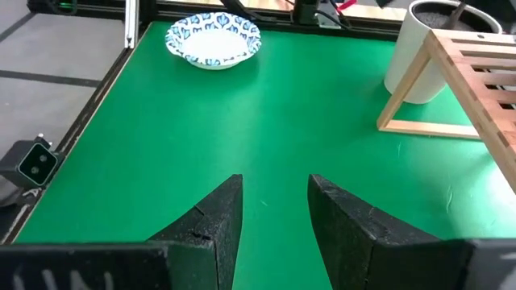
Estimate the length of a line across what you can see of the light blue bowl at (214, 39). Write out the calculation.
Physical span ≈ 18.4 cm
Opposite edges: (165, 41), (260, 41)
Span in the image = 260 - 165 = 95 px
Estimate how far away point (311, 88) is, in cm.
49.2
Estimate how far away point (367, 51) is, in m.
0.587
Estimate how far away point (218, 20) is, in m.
0.579
